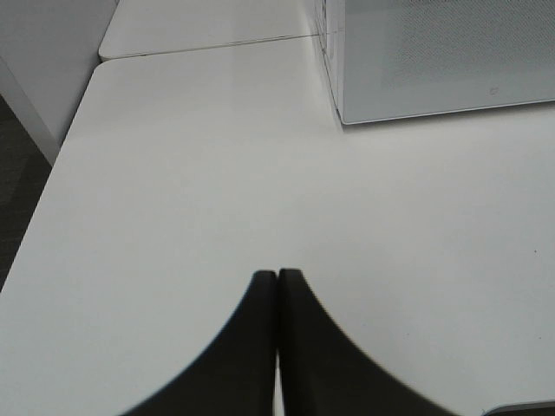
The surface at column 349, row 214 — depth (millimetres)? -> 451 millimetres
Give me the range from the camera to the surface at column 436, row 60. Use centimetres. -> 46.5 centimetres
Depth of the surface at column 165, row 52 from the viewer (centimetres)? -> 71.5 centimetres
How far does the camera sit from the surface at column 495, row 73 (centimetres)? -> 48.2 centimetres
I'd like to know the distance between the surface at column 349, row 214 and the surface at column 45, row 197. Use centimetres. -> 35.7 centimetres
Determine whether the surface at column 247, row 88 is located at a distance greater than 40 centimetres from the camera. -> yes
